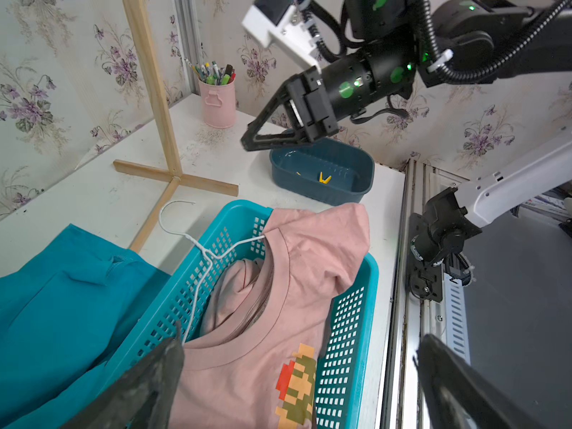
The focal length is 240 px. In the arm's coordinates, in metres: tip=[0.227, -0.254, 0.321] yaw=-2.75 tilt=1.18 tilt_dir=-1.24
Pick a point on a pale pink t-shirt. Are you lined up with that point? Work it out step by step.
Pale pink t-shirt: at (246, 385)
Spot straight below the gripper: (273, 403)
Offset right in the picture ≈ -0.035 m
Offset up in the picture ≈ 0.017 m
Picture right, in the arm's axes = (cos(yaw), sin(yaw)) = (cos(-2.75), sin(-2.75)) = (-0.924, -0.382)
Picture up, in the arm's axes = (-sin(yaw), cos(yaw)) = (0.382, -0.924)
Move = offset right × picture right + offset up × picture up = -0.035 × (-0.924, -0.382) + 0.017 × (0.382, -0.924) = (0.039, -0.002) m
Goal = tip + move = (0.227, -0.254) + (0.039, -0.002) = (0.266, -0.256) m
Length of the move = √(0.039² + (-0.002)²) = 0.039 m
Lined up (within 0.02 m)? 0.039 ≥ 0.02, so no
